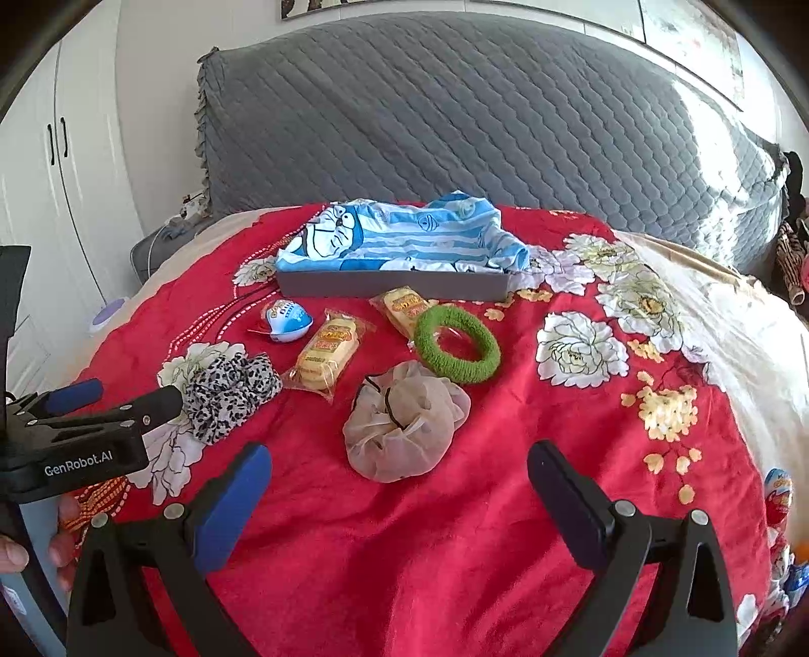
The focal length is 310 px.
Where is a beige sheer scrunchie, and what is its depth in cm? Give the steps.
Pixel: (405, 416)
Edges: (369, 478), (431, 372)
Apparent size = √((431 − 369)² + (478 − 372)²) = 123 px
Actual size ≈ 8.6 cm
Distance from the camera = focal length × actual size ÷ apparent size = 310 × 8.6 ÷ 123 = 21.7 cm
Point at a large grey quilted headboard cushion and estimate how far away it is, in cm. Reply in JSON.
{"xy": [389, 105], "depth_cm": 58.1}
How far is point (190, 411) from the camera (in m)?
0.231
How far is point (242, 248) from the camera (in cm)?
50.0
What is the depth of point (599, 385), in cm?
23.6
